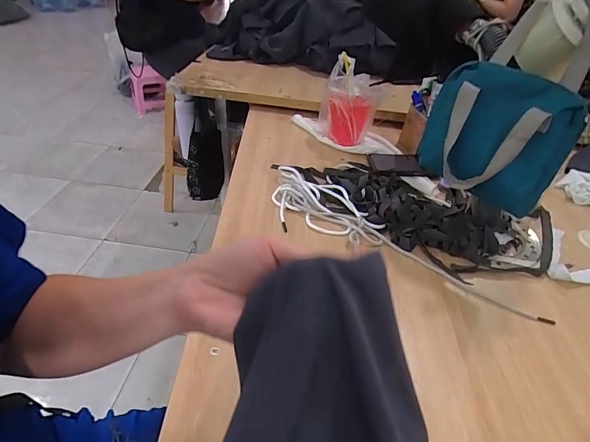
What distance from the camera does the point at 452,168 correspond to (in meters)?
0.562

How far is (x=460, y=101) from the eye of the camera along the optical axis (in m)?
0.523

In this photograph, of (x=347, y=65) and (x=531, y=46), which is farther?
(x=347, y=65)

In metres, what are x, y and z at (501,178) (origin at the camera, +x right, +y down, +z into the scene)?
(0.296, -0.061, 0.523)

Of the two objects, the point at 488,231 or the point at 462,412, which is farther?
the point at 488,231

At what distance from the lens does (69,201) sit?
1.885 metres

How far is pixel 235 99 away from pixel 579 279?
874 millimetres

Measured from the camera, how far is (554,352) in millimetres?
494

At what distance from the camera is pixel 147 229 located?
67.81 inches

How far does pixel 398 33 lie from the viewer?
0.760 metres

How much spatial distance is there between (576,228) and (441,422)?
524mm

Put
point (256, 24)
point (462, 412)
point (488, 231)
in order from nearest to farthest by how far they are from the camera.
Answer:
point (462, 412) → point (488, 231) → point (256, 24)

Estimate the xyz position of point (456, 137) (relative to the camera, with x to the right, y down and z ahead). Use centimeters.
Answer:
(23.8, -12.3, 53.8)

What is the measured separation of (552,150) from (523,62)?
0.137 meters

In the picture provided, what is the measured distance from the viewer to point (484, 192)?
0.555 meters

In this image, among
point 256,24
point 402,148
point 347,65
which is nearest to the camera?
point 347,65

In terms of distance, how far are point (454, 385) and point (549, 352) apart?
0.162m

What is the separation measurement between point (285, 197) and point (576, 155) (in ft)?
2.433

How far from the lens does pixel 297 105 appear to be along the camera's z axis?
39.66 inches

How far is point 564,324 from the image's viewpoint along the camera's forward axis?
1.737ft

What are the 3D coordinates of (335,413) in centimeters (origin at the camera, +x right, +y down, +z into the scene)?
(2.4, 11.6, 22.0)

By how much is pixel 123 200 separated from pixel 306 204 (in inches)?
59.57
